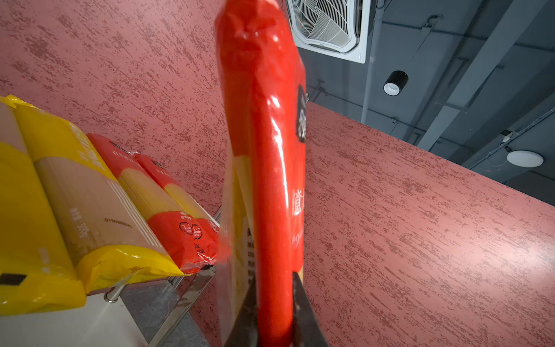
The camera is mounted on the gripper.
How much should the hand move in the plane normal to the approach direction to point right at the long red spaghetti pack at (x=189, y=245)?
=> Left by 0.097 meters, down by 0.084 meters
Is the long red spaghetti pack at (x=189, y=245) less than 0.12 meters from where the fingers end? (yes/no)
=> No
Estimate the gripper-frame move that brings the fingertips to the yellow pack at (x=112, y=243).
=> Left by 0.120 meters, down by 0.022 meters, forward by 0.048 meters
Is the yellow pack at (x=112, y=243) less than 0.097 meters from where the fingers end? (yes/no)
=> No
